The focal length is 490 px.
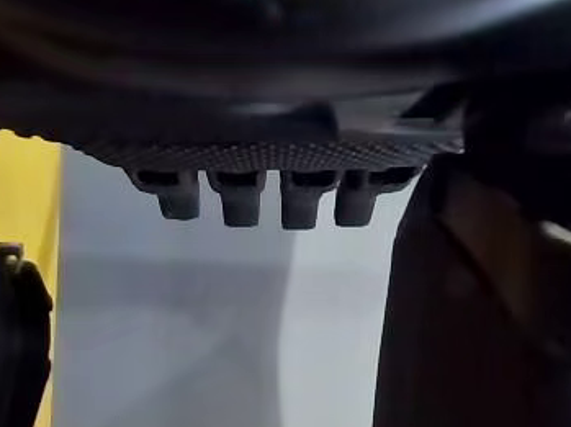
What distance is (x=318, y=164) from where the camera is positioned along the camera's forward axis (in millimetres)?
86

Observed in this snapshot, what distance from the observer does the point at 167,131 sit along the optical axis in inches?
2.59

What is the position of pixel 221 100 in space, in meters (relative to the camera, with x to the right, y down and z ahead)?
(-0.007, -0.012, 0.055)

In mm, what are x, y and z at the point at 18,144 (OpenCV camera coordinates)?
(-73, -19, 135)

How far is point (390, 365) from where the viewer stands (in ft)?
0.220

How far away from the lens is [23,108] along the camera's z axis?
0.060 meters

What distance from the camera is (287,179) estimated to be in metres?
0.116

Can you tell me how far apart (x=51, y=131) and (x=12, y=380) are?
0.174 feet

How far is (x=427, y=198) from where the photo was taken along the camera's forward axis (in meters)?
0.067

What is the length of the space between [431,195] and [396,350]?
22mm

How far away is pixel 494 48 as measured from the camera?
4.8 cm

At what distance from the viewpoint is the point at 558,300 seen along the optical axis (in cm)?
4.1

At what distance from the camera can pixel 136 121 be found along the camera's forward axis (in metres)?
0.063

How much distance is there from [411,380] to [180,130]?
44 mm

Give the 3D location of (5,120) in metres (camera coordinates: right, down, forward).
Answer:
(-0.035, -0.012, 0.062)

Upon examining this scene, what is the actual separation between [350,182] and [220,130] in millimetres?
55
